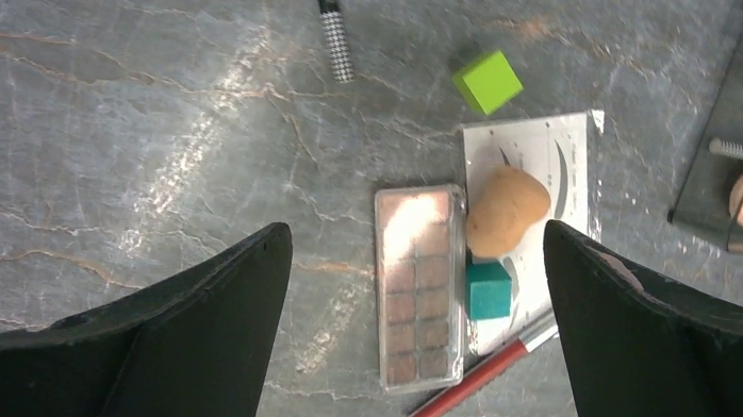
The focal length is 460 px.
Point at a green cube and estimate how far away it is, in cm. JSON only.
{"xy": [488, 83], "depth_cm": 24.0}
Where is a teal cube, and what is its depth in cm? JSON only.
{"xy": [488, 280], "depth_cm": 26.7}
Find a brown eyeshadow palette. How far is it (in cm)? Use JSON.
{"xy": [418, 212], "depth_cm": 26.8}
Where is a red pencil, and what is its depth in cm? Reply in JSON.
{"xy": [541, 329], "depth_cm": 30.1}
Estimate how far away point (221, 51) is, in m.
0.230
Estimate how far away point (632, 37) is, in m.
0.281
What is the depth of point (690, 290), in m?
0.090
